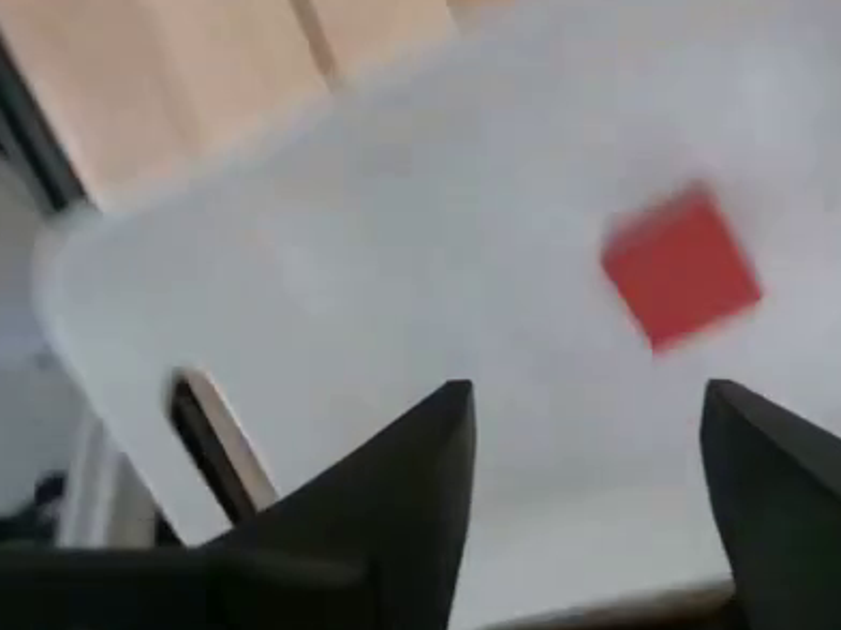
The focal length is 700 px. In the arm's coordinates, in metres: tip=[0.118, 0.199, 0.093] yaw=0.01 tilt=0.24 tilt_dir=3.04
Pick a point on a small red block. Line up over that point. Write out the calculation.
Small red block: pixel (674, 260)
Spot straight below the gripper: (641, 255)
Error right in the picture ≈ 0.010 m
Error up in the picture ≈ 0.000 m
Picture right, in the arm's axes = (cos(yaw), sin(yaw)) = (cos(0.01), sin(0.01)) = (1.000, 0.010)
Picture up, in the arm's axes = (-sin(yaw), cos(yaw)) = (-0.010, 1.000)
Move = error right * picture right + error up * picture up = 0.010 * (1.000, 0.010) + 0.000 * (-0.010, 1.000) = (0.010, 0.000) m
Goal = tip + move = (0.118, 0.199) + (0.010, 0.000) = (0.128, 0.199) m
Length of the move = sqrt(0.010^2 + 0.000^2) = 0.010 m
Lined up before the move (within 0.02 m)? 0.010 < 0.02, so yes
